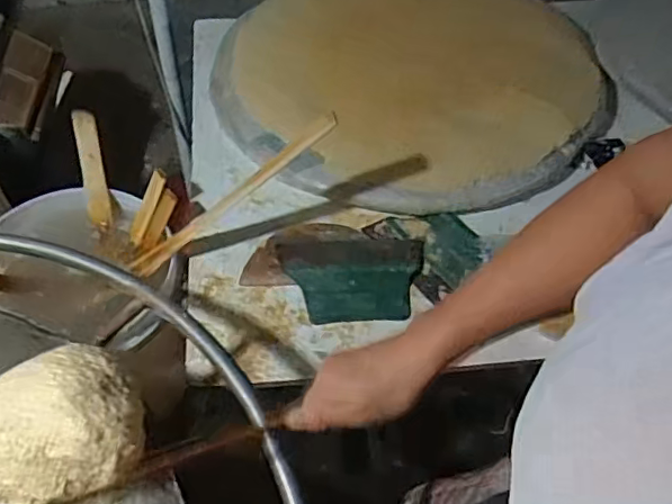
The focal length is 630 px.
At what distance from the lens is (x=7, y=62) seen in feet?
4.558

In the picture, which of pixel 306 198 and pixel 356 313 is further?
pixel 306 198

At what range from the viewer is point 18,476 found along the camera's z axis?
47.3cm

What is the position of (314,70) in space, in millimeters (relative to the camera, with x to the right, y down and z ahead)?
(-35, -294, 1002)

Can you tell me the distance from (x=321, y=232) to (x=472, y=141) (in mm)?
317

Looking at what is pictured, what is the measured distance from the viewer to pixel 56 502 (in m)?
0.483

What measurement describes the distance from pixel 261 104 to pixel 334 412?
630 mm

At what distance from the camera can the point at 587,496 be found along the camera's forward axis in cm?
27.5

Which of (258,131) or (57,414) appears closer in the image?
(57,414)

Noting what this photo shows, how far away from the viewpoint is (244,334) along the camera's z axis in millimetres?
822

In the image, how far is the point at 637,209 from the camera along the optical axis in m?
0.432

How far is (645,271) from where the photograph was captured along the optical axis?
318mm

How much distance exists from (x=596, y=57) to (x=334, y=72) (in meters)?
0.537

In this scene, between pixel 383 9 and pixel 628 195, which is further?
pixel 383 9

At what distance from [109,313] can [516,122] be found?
709 millimetres

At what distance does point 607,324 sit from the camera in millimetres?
317

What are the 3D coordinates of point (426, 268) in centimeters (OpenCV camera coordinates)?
(12.6, 2.2, 89.2)

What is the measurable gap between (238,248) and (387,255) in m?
0.213

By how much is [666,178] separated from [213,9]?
2518 millimetres

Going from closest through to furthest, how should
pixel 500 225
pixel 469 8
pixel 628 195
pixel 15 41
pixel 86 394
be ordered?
pixel 628 195
pixel 86 394
pixel 500 225
pixel 469 8
pixel 15 41

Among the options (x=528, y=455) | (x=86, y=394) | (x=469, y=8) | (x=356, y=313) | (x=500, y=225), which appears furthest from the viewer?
(x=469, y=8)

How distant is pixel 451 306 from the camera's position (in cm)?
50.0

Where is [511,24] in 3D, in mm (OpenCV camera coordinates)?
(343, -447, 1228)
